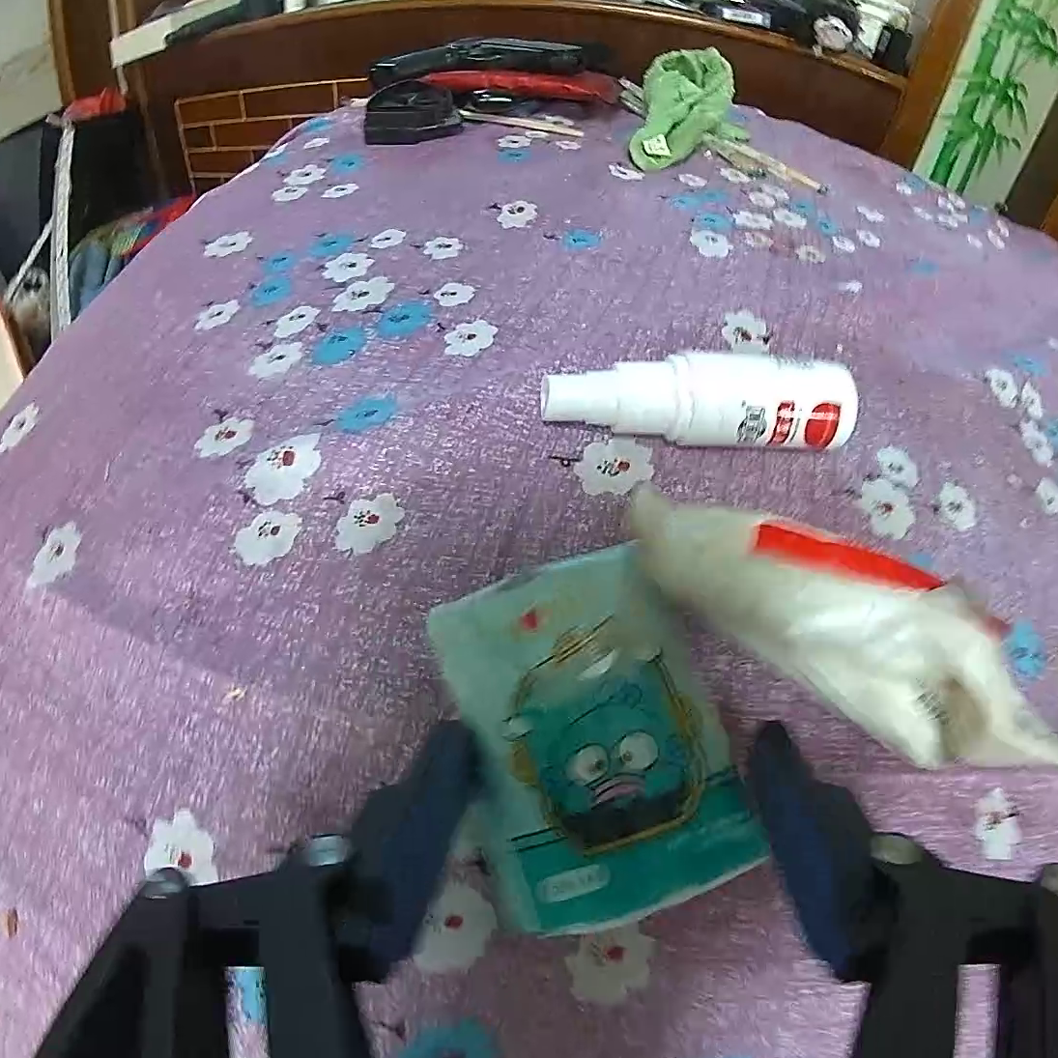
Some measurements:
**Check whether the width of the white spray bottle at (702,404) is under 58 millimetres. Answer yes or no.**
Yes.

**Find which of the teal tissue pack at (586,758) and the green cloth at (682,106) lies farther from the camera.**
The green cloth.

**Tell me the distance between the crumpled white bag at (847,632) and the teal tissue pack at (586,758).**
59 millimetres.

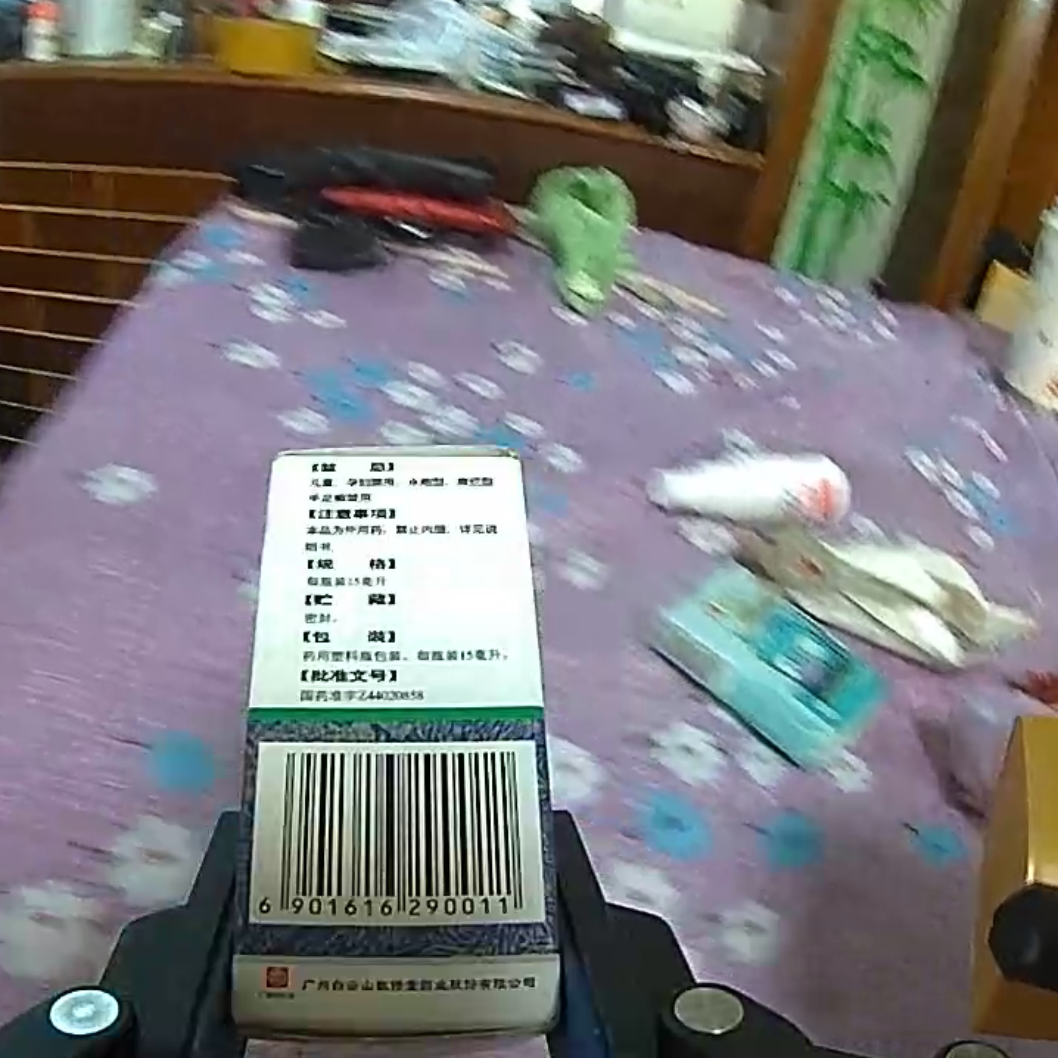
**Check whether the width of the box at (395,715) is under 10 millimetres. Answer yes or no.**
No.

